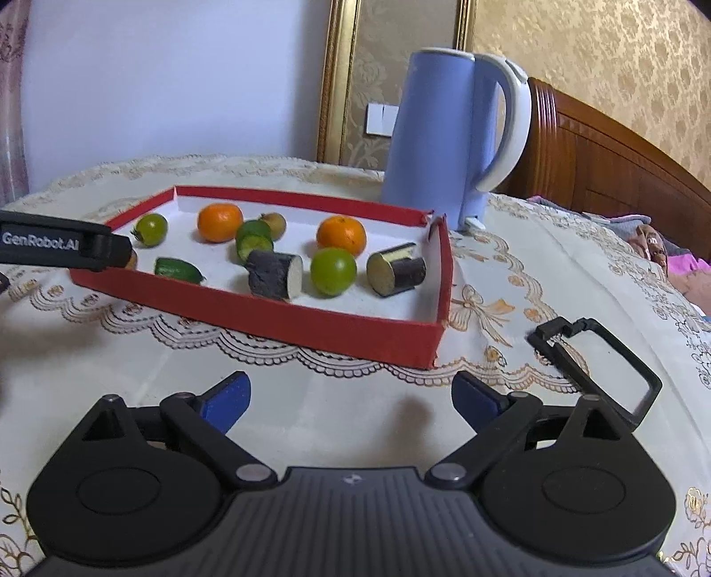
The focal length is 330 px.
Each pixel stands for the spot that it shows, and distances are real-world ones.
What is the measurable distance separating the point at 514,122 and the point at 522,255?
16.2cm

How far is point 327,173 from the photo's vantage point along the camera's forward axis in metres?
0.594

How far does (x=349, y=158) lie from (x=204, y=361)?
0.845 m

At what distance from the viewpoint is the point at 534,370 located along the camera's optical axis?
0.668 feet

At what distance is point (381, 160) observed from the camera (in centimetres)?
91.4

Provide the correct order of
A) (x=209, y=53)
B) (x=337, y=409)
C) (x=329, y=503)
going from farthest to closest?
(x=209, y=53) > (x=337, y=409) > (x=329, y=503)

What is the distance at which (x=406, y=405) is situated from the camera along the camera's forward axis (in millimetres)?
174

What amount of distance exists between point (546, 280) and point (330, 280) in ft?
0.796

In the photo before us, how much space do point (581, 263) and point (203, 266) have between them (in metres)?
0.461

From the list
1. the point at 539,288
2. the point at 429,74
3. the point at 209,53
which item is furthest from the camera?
the point at 209,53

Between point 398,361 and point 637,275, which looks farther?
point 637,275

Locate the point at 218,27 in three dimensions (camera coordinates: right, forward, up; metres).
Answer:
(-0.406, 0.702, 0.819)

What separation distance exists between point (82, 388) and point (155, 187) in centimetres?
43.7

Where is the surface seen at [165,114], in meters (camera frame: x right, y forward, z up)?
(-0.599, 0.827, 0.585)

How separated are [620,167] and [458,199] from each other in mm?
1107

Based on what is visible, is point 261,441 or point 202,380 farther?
point 202,380

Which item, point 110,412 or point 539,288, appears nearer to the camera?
point 110,412

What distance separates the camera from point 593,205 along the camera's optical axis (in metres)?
0.947

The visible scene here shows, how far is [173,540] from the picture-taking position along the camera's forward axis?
0.114ft

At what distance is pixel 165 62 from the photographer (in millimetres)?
733

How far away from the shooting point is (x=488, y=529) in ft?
0.130

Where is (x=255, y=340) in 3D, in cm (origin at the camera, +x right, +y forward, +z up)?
(-6.1, 20.4, -2.8)

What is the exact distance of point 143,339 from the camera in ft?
0.620
